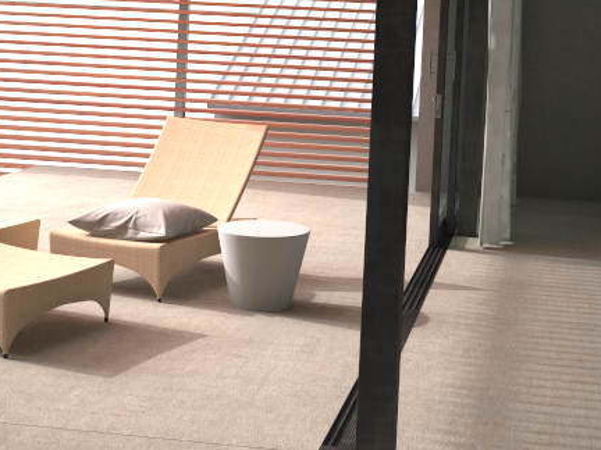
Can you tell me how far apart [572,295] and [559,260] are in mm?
942

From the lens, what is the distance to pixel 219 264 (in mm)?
7377

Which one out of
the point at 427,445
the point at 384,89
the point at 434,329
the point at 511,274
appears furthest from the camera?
the point at 511,274

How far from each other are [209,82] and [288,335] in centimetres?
519

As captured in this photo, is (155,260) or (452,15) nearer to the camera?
(155,260)

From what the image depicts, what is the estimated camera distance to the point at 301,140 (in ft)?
45.3

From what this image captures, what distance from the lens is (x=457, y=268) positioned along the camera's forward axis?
739cm

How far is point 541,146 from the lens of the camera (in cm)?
1020

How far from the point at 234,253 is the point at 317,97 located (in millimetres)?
4508

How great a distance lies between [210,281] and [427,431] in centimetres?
255

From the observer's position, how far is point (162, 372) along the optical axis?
5291 millimetres

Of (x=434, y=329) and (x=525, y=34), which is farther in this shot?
(x=525, y=34)

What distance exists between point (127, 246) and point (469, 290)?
187 cm

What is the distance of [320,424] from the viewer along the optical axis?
4733 mm

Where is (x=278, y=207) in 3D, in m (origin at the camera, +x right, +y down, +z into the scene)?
(-0.16, -0.14, 9.42)

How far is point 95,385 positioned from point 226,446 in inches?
33.2

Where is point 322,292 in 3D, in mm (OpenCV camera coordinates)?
(120, 356, 6779)

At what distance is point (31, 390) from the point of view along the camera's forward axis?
5015 millimetres

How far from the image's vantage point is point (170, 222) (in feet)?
21.4

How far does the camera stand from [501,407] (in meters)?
4.92

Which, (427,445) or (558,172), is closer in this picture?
(427,445)

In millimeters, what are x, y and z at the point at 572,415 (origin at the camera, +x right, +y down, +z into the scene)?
(1047, 728, 4843)

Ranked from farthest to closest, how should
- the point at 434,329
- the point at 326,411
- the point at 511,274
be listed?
1. the point at 511,274
2. the point at 434,329
3. the point at 326,411
